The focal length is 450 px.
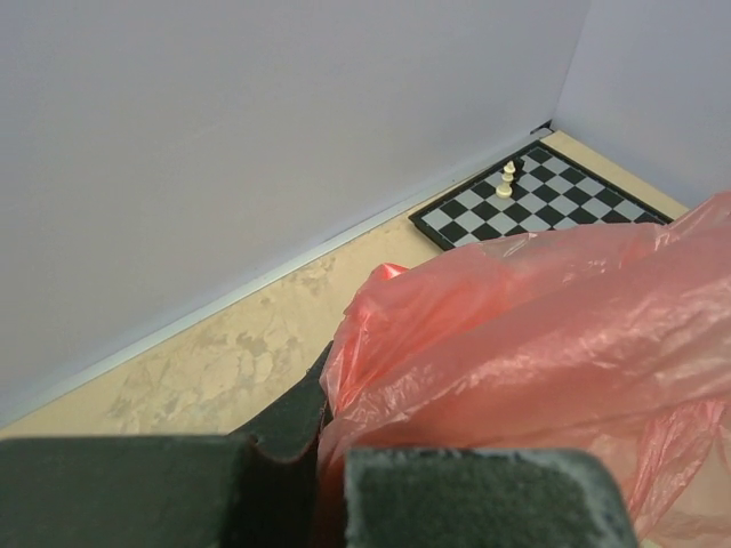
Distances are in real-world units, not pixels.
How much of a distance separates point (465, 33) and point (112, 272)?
1.862 ft

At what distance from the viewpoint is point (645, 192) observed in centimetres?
76.2

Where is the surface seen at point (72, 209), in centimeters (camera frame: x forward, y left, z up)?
(46.4, 31.7, 7.2)

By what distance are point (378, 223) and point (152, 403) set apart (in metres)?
0.421

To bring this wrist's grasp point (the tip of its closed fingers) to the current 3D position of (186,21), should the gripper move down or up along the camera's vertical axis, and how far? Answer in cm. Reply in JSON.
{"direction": "up", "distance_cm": 26.5}

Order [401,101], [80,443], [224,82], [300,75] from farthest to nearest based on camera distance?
[401,101] → [300,75] → [224,82] → [80,443]

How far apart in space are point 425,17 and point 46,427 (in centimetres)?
70.1

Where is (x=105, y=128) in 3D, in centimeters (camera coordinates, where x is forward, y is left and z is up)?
(43.2, 26.2, 14.6)

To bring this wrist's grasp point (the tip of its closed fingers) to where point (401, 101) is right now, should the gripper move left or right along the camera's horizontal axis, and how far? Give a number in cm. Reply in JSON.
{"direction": "right", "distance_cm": 4.9}

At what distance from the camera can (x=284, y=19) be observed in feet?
1.523

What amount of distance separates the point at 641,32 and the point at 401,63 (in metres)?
0.418

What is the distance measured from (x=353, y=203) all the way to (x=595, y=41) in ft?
1.682

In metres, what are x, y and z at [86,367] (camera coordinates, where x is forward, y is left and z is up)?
(0.592, 0.385, -0.120)

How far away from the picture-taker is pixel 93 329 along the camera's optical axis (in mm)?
578

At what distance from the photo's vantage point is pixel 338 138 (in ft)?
2.009

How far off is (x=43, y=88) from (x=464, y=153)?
0.622 m

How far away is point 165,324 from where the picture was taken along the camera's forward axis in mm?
629

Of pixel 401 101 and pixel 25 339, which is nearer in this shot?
pixel 25 339

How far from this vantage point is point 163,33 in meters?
0.408

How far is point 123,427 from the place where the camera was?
0.540 m

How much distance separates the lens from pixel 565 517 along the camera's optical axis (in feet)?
0.101

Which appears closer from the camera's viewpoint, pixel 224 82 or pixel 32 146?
pixel 32 146

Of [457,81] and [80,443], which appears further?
[457,81]

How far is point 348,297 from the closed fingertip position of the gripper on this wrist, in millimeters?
500

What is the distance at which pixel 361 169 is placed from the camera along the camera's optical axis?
2.222 ft

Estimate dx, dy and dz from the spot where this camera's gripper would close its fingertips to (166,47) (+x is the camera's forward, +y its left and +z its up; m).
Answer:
(0.268, 0.187, 0.242)

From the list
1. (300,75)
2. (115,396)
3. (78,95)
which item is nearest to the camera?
(78,95)
